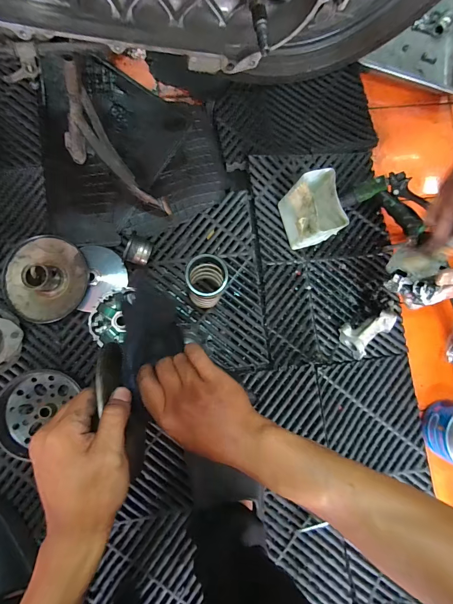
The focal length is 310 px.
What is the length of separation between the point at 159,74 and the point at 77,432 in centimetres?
64.4

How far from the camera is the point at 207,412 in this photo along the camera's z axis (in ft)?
0.939

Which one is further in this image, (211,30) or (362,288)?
(362,288)

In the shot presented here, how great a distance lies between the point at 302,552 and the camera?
0.517 m

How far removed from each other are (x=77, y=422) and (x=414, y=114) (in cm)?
80.9

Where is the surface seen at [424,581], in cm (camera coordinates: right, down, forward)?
(15.3, 21.6, 23.6)

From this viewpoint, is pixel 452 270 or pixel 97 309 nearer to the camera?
pixel 452 270

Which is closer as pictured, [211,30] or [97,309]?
[211,30]

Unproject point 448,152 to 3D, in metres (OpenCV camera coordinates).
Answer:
(0.452, -0.305, 0.624)

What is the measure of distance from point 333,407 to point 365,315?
17.6 cm

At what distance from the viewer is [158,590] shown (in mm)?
484

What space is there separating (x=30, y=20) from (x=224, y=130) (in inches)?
13.28

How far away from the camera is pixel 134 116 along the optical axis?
57.0 centimetres

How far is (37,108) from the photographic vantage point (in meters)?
0.558

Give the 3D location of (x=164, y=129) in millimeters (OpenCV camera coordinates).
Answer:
(-116, -322, 571)

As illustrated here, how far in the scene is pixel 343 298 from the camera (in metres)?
0.580

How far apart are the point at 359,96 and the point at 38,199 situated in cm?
65.4

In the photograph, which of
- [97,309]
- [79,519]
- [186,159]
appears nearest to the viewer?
[79,519]

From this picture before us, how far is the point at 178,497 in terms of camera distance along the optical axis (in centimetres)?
50.3

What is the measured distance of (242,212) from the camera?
56.4cm

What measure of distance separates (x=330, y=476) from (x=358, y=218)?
0.479 metres

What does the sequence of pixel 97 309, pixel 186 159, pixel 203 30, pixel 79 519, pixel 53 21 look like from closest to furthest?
1. pixel 79 519
2. pixel 53 21
3. pixel 203 30
4. pixel 97 309
5. pixel 186 159

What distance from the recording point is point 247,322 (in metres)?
0.553
